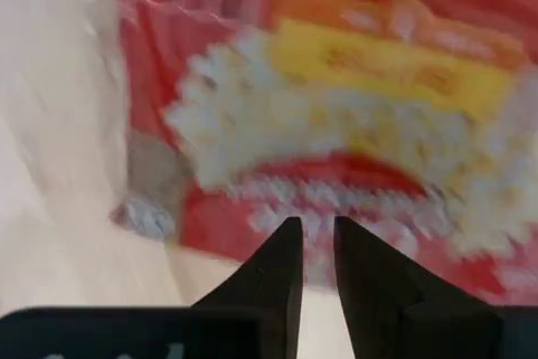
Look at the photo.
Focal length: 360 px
shift to point the jaws at the glossy red popcorn bag seen at (409,97): 0.028 meters right; 0.036 meters up
the glossy red popcorn bag seen at (409,97) along-axis offset from the gripper tips: 0.018 meters
